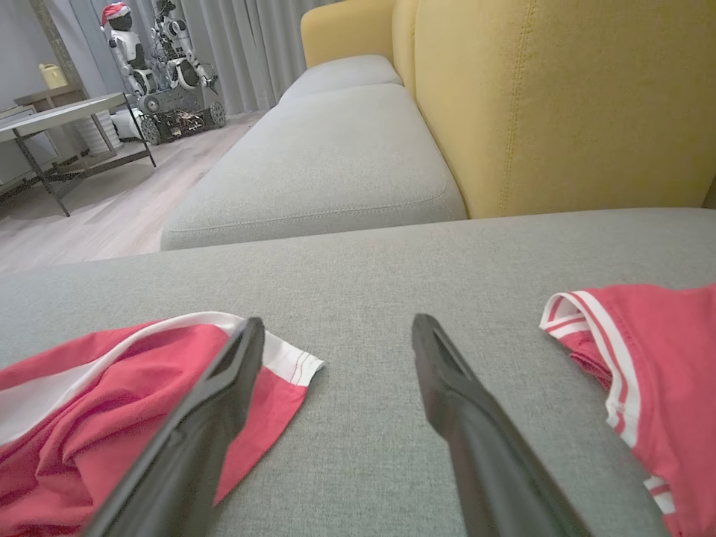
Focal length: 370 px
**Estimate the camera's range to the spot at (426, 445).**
It's 21.1 cm away.

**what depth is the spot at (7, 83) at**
It's roughly 242.4 cm from the lens.

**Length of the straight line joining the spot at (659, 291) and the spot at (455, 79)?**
Close to 58.3 cm.

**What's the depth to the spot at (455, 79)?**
About 70.7 cm.

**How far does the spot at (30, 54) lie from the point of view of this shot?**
Close to 263.9 cm.

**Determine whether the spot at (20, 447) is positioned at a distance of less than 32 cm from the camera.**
Yep

